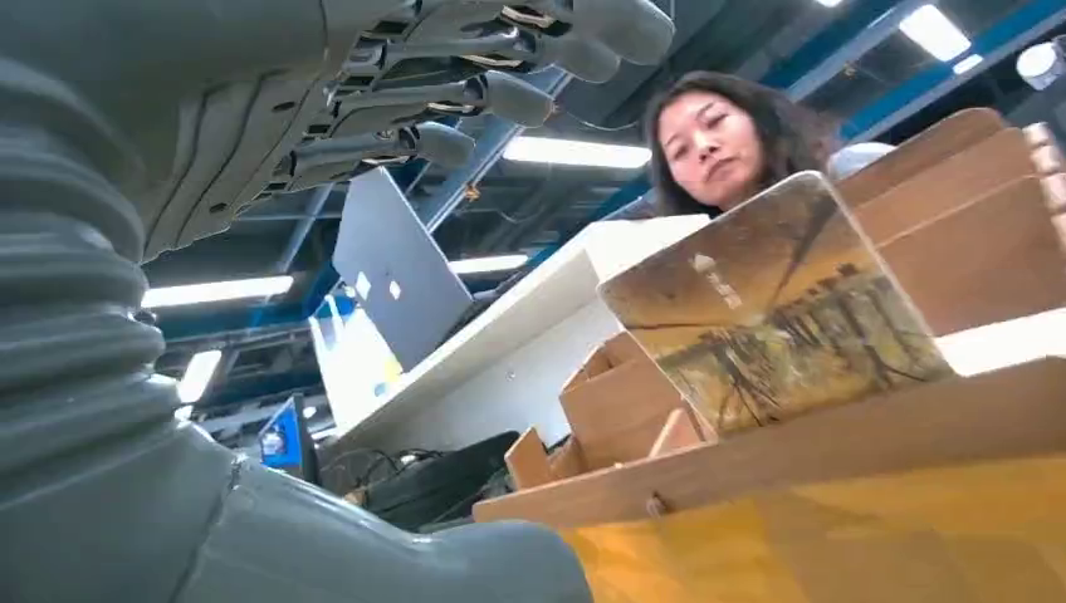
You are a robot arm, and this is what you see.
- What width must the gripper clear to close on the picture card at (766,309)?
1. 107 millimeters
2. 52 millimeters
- 2. 52 millimeters
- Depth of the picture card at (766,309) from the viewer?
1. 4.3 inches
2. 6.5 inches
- 1. 4.3 inches
